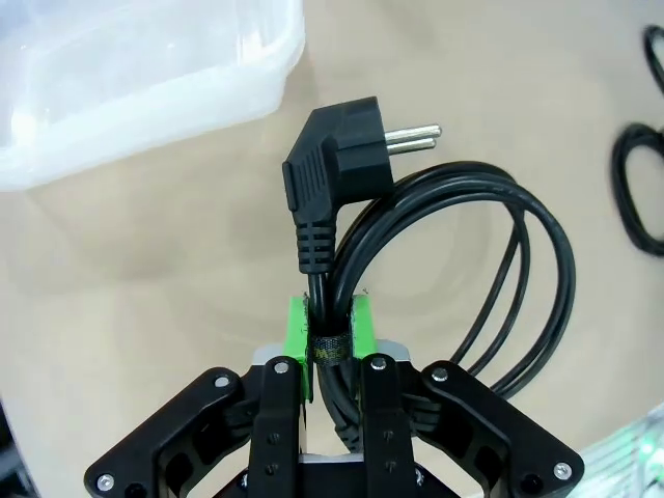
Prompt: Does pixel (166,162) fall at a range of less than 200 millimetres from the camera?
A) Yes B) No
Response: B) No

Prompt: I want to know how far pixel (233,287) is from the camera.
A) 67 millimetres B) 292 millimetres C) 611 millimetres D) 140 millimetres
Response: B) 292 millimetres

Prompt: Judging from the image, how far is pixel (233,287) from pixel (105,200)?
A) 205 millimetres B) 68 millimetres C) 142 millimetres D) 98 millimetres
Response: C) 142 millimetres

Prompt: From where this photo was taken, how far away is pixel (181,231)?
A) 291 millimetres B) 639 millimetres C) 3093 millimetres D) 1406 millimetres
Response: A) 291 millimetres

Prompt: Estimate depth: pixel (412,32).
A) 214 millimetres B) 596 millimetres C) 424 millimetres D) 301 millimetres
Response: D) 301 millimetres

Prompt: What is the direct line distance between pixel (166,162) and pixel (181,231)?
A) 61 millimetres B) 130 millimetres C) 29 millimetres
Response: A) 61 millimetres

Prompt: How far off is pixel (109,379) from pixel (412,32)?
A) 884 millimetres B) 421 millimetres C) 201 millimetres D) 1855 millimetres
Response: B) 421 millimetres

